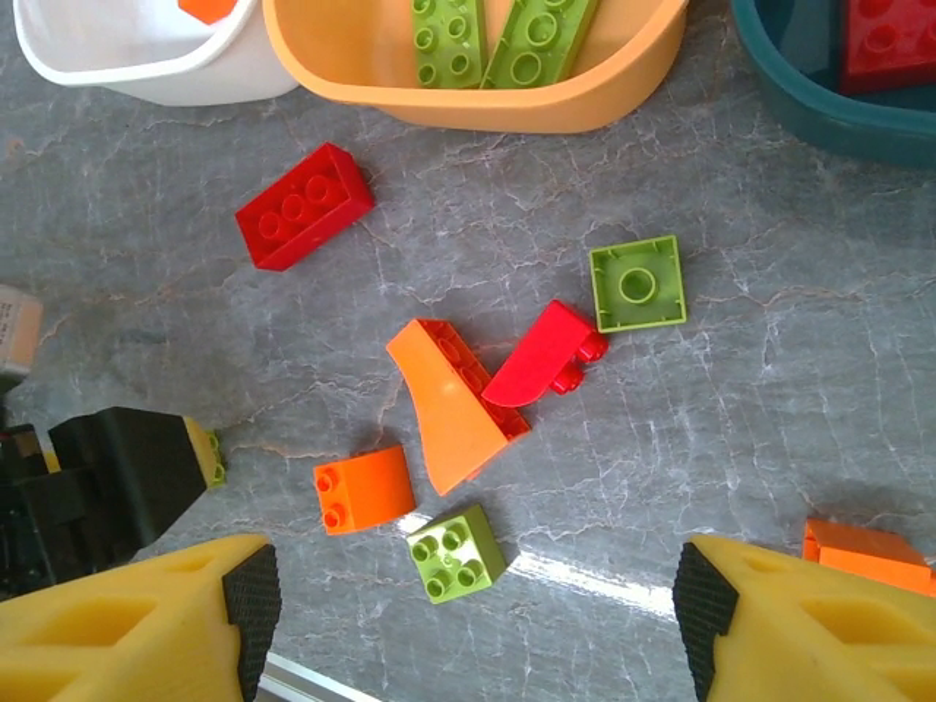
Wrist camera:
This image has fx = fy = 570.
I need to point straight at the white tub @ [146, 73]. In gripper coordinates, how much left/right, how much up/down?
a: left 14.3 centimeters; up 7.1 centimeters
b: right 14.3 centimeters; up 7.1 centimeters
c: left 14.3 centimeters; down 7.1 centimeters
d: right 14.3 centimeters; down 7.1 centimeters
a: left 14.3 centimeters; up 7.1 centimeters
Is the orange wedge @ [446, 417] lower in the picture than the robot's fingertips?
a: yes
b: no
b: no
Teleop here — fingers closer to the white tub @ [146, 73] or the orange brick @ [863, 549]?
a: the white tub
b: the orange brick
b: the orange brick
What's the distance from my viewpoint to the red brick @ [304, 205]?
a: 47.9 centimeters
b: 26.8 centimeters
b: 26.8 centimeters
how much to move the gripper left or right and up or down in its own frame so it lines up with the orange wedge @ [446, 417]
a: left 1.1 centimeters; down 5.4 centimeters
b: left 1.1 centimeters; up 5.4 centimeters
a: left 1.1 centimeters; down 5.4 centimeters
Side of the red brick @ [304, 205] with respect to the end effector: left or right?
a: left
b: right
a: left
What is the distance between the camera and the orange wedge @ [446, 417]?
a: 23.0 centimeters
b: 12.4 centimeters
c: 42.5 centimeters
a: 23.0 centimeters
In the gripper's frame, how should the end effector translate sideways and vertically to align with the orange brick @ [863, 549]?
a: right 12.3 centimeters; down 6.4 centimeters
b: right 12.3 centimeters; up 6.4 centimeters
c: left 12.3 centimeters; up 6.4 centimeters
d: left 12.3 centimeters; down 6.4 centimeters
a: right 12.3 centimeters; down 6.4 centimeters
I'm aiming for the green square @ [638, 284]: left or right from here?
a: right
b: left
a: right
